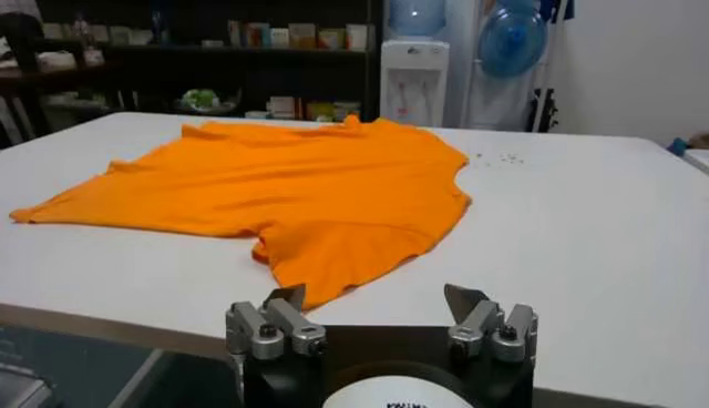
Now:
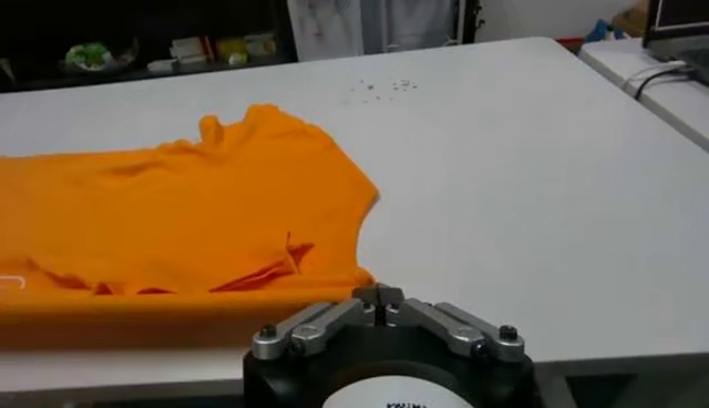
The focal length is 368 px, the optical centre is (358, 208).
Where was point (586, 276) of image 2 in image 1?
out of view
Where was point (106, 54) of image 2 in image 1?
[215, 99]
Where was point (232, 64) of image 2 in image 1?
hidden
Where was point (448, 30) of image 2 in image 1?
[521, 125]
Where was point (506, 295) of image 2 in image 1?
[651, 348]
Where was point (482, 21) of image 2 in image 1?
[555, 122]
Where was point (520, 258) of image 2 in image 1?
[658, 319]
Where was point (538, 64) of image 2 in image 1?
[642, 160]
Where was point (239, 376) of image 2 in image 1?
hidden
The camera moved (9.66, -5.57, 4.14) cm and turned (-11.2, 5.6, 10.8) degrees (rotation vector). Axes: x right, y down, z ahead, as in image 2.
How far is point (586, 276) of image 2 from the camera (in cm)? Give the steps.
In image 1: out of view, so can't triangulate
Estimated depth ~ 27.6 cm
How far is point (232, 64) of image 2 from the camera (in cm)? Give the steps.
In image 1: hidden, so can't triangulate
Estimated depth ~ 171.7 cm
